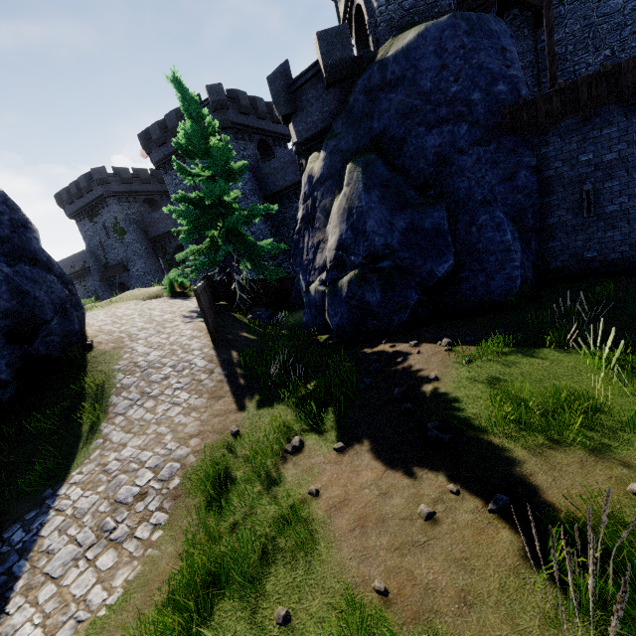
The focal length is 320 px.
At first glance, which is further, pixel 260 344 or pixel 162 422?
pixel 260 344

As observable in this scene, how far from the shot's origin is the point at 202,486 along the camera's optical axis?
529cm

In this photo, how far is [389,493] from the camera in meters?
4.54

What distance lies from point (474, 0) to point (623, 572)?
17.5 metres

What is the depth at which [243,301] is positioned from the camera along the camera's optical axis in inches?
640

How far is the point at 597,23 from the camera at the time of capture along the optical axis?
1323cm

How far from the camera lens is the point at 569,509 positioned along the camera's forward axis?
3.53m

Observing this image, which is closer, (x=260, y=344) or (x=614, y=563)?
(x=614, y=563)

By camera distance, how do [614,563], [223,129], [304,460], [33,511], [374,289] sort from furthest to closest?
1. [223,129]
2. [374,289]
3. [33,511]
4. [304,460]
5. [614,563]

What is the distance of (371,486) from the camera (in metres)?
4.74

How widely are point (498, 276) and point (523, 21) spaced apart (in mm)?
13144

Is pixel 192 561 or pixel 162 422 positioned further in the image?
pixel 162 422

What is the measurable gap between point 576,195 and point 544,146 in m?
1.86

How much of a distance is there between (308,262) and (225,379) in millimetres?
6753

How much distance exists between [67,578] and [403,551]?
15.6 feet

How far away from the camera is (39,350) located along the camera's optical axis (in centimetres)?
931

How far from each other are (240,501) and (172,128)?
110ft

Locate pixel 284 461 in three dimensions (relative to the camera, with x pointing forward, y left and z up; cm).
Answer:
(581, 61, -262)

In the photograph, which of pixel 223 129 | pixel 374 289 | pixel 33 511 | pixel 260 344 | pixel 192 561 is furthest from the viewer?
pixel 223 129

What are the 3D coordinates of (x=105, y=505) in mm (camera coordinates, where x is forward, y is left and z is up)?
(5570, 3716, -3281)

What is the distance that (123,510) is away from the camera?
5398 millimetres

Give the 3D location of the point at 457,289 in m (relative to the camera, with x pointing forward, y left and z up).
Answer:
(10.30, -4.52, 0.92)

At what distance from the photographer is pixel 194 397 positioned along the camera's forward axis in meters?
8.18
